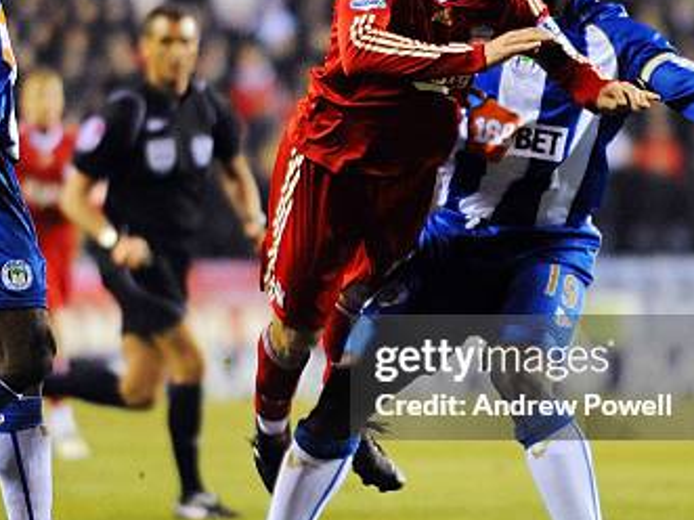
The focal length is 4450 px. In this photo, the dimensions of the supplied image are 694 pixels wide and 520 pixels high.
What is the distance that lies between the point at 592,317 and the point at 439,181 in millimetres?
25484

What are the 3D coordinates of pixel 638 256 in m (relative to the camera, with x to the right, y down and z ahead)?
(3.00, -0.03, 45.81)

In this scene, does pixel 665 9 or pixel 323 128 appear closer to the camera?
pixel 323 128

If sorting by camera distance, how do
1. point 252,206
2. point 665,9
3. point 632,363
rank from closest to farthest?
point 252,206 → point 632,363 → point 665,9

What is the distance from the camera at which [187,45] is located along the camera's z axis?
24.6 metres

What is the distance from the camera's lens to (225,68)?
4603 cm

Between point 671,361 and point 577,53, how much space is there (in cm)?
2695

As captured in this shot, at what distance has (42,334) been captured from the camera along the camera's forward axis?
14498mm

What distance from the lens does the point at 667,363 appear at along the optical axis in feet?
137

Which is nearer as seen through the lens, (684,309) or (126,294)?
(126,294)

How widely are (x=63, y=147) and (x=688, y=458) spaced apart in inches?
208

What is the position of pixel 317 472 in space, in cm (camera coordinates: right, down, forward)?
(-10, 75, 1567)

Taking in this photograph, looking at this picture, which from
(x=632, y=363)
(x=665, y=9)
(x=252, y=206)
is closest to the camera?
(x=252, y=206)

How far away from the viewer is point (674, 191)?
46.4 m

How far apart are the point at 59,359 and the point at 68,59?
869 cm

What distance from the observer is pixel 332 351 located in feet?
51.6

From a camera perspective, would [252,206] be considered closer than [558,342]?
No

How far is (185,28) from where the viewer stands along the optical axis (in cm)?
2433

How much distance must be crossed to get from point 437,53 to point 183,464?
403 inches

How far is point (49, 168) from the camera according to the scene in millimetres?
29705

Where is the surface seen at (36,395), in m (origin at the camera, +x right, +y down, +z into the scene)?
(-1.04, 0.45, 14.90)

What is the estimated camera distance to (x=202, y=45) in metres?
45.2

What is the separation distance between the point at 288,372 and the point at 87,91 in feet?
93.0
